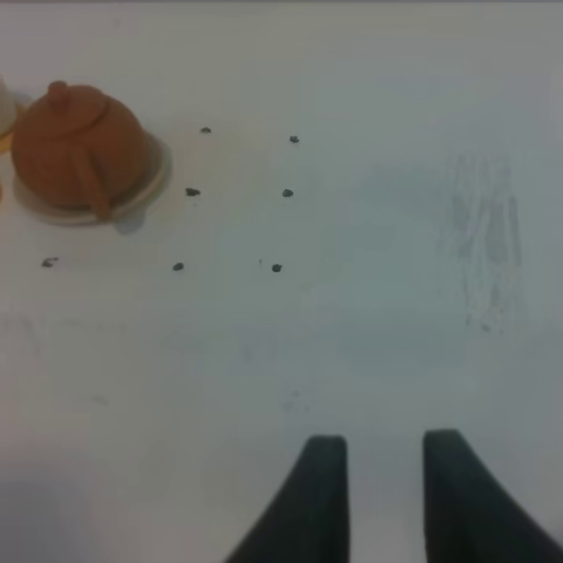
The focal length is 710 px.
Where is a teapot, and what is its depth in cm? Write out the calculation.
Pixel: (77, 146)
Opposite edges: (41, 198), (119, 101)
Size in pixels = sqrt((119 - 41)^2 + (198 - 101)^2) = 124 px
Physical size: about 8.4 cm
Depth = focal length * physical size / size in pixels = 710 * 8.4 / 124 = 48.1 cm
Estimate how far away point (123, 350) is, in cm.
43.8
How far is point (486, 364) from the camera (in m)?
0.423
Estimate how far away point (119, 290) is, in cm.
46.6
